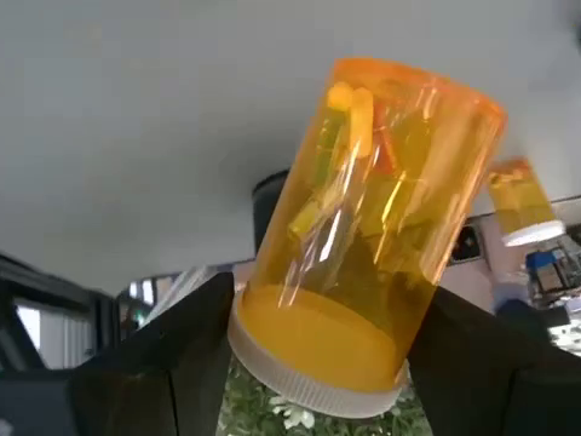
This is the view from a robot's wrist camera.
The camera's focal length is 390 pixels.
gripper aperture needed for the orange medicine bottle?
Approximately 3.6 centimetres.

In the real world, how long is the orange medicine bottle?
Around 6.7 centimetres long.

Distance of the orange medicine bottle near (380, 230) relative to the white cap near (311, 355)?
About 2.7 centimetres.

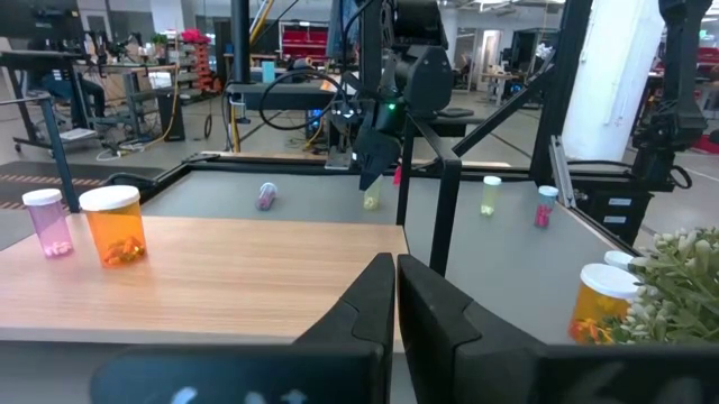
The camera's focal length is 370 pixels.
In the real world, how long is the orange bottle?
Around 8.1 centimetres long.

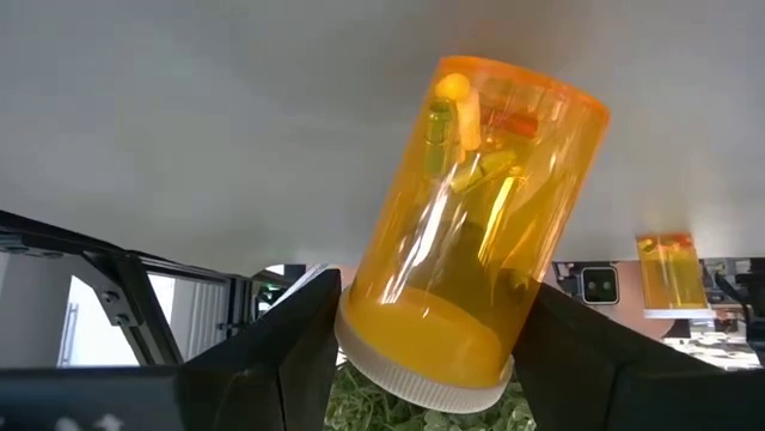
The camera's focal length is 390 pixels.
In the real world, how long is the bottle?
Around 6.8 centimetres long.

